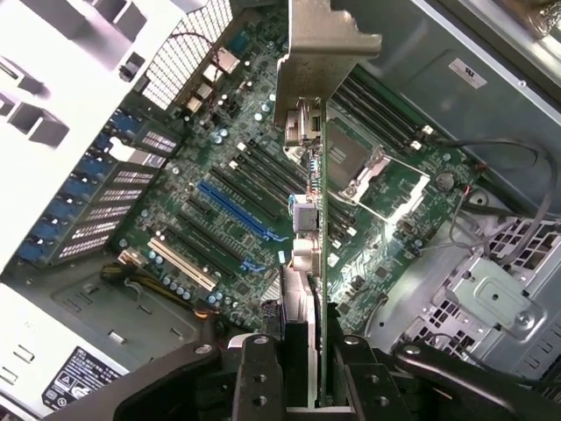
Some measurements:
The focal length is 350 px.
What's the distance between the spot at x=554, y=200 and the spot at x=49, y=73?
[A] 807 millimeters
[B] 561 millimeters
B
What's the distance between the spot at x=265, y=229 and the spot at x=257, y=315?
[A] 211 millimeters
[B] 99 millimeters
B
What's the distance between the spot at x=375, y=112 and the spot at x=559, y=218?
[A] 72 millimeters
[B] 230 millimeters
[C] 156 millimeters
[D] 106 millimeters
B
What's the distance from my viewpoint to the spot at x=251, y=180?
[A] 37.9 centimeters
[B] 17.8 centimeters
A
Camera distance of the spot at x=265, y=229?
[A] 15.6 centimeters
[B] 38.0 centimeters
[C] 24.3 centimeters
B
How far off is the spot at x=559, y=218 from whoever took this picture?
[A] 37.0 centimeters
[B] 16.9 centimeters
A
